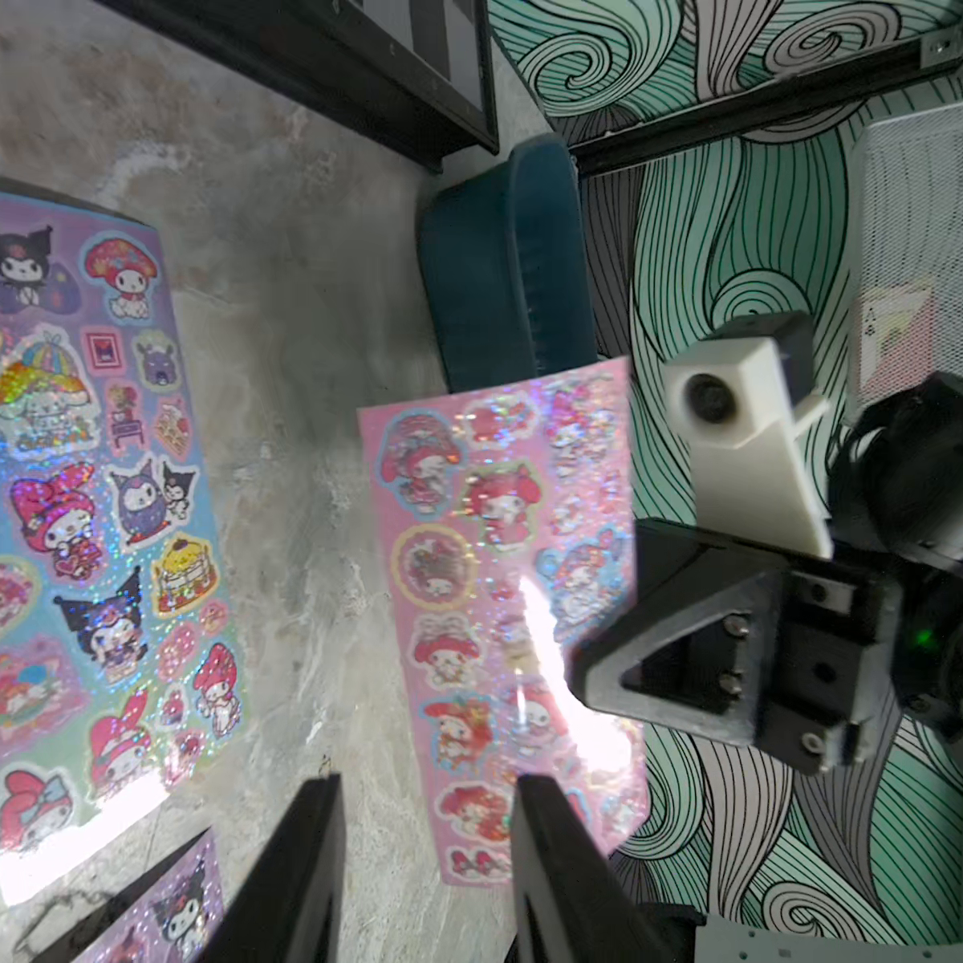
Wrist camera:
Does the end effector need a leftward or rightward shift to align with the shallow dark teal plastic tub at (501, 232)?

right

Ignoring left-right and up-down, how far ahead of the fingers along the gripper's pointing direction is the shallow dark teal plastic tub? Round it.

approx. 26 centimetres

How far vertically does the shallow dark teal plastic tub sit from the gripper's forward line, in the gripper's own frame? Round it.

7 centimetres up

